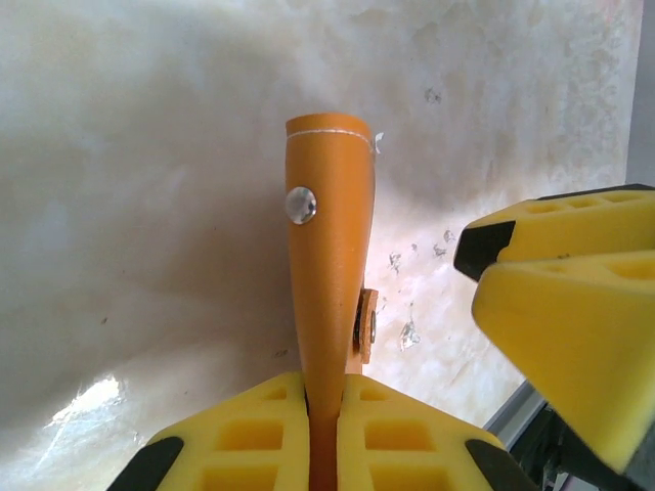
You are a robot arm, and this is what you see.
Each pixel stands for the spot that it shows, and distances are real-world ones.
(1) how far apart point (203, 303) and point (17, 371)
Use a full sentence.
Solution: Going straight from point (203, 303) to point (17, 371) covers 4.6 cm.
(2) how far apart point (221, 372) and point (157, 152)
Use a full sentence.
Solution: Going straight from point (221, 372) to point (157, 152) covers 6.8 cm.
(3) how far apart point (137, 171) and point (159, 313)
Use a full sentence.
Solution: Going straight from point (137, 171) to point (159, 313) covers 3.8 cm.
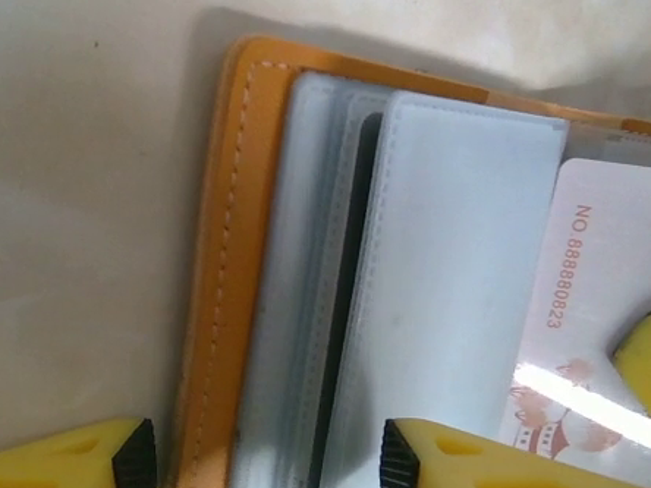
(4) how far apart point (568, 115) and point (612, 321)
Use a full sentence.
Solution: Going straight from point (568, 115) to point (612, 321) covers 4.9 cm.
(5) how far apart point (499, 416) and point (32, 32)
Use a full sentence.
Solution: Going straight from point (499, 416) to point (32, 32) covers 11.5 cm.
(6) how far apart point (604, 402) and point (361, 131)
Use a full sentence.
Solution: Going straight from point (604, 402) to point (361, 131) covers 9.2 cm.
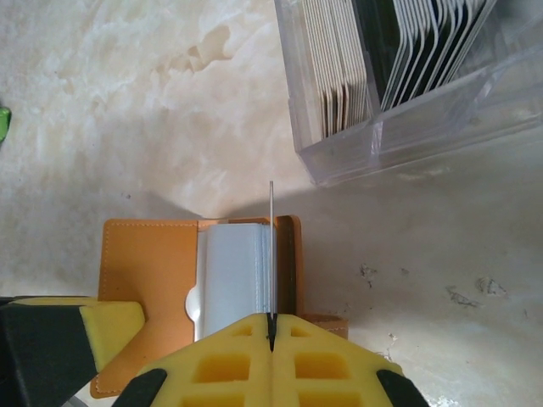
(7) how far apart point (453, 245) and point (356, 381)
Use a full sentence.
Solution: Going straight from point (453, 245) to point (356, 381) covers 9.4 cm.
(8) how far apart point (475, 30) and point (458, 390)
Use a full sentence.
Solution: Going straight from point (475, 30) to point (458, 390) covers 12.5 cm.
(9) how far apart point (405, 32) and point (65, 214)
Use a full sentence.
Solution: Going straight from point (405, 32) to point (65, 214) covers 34.3 cm.
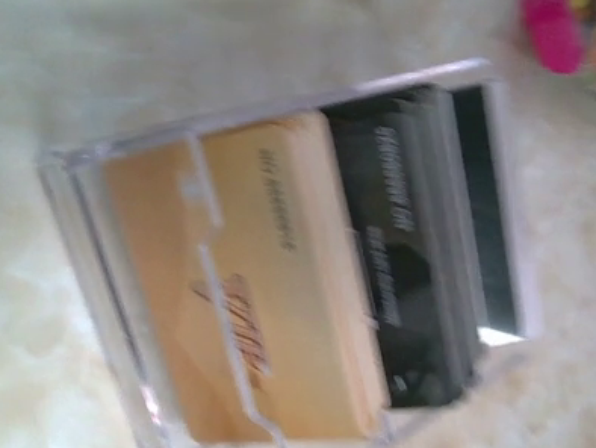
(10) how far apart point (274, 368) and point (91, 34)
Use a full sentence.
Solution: Going straight from point (274, 368) to point (91, 34) covers 10.4 cm.
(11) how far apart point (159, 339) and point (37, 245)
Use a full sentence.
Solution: Going straight from point (159, 339) to point (37, 245) covers 4.3 cm.
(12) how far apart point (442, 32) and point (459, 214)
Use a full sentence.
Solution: Going straight from point (442, 32) to point (459, 214) covers 14.4 cm.
